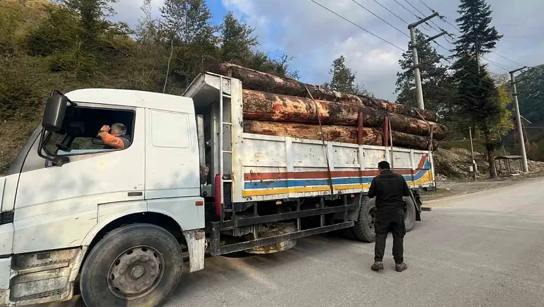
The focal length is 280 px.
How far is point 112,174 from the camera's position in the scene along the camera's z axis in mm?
3064

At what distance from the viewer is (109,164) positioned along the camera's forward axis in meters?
3.08

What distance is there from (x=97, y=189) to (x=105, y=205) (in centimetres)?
19

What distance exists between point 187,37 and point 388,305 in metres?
18.4

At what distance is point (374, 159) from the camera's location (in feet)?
19.2

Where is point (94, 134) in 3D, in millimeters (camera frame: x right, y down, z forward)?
(-2039, -213, 3306)

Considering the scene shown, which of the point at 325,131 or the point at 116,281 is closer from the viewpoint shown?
the point at 116,281

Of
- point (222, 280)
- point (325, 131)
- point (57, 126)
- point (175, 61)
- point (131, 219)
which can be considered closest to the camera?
point (57, 126)

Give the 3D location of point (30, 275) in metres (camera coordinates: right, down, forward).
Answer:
(-2.22, 1.12, 2.66)

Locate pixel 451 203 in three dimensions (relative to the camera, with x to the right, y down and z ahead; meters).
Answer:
(7.41, 2.04, 11.62)

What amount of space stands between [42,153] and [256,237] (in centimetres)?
267

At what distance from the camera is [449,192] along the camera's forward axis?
15.2 metres

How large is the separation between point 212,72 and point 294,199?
7.48 ft

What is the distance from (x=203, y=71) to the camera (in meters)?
3.86

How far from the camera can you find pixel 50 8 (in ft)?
50.9

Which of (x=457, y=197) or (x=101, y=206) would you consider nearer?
(x=101, y=206)

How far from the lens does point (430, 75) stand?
106 feet

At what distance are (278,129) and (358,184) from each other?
2.04m

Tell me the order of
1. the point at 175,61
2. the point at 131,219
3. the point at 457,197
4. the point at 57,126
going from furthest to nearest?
the point at 175,61 > the point at 457,197 > the point at 131,219 > the point at 57,126

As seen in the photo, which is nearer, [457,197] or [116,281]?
[116,281]

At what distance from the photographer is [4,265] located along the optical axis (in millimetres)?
2544

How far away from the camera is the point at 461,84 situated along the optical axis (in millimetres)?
25336

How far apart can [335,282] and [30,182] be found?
3533mm
